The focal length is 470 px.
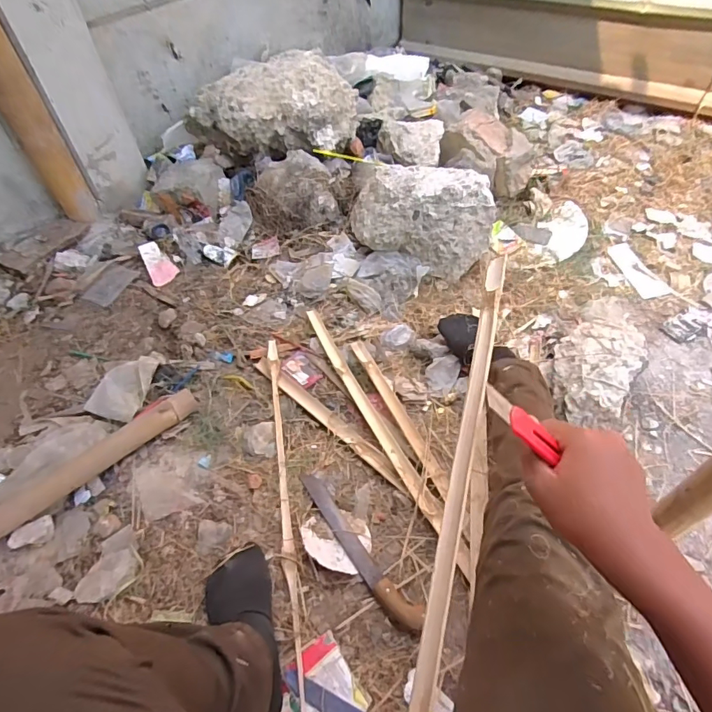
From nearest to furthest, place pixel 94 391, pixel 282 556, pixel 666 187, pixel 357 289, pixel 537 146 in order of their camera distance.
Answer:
pixel 282 556 → pixel 94 391 → pixel 357 289 → pixel 666 187 → pixel 537 146

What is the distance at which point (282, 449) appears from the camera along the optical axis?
87.6cm

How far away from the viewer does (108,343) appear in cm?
107.0

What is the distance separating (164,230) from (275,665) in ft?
3.504

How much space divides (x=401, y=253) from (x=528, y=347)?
37.4 centimetres

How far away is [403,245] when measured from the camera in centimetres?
112.2

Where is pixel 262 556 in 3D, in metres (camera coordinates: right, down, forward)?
(-0.152, 0.325, 0.758)

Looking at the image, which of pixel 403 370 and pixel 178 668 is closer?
pixel 178 668

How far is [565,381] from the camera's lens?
0.905 meters

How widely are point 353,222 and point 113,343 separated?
65.0 cm

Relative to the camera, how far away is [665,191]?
52.49 inches

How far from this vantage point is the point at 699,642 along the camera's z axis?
0.307 meters

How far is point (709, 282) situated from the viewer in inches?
43.74

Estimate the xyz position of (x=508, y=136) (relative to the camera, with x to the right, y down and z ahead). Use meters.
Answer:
(0.414, -0.596, 1.258)

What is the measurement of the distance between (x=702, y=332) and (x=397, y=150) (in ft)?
2.928

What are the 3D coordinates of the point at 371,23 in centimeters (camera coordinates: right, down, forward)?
(6.2, -127.9, 179.2)

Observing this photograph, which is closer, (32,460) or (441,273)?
(32,460)

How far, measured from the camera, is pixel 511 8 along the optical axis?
1.622m

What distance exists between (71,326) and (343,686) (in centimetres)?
94.2

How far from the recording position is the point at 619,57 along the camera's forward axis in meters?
1.516

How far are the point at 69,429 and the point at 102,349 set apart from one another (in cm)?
22.2

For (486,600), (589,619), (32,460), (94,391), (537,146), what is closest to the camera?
(589,619)

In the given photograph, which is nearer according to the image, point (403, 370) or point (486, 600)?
point (486, 600)
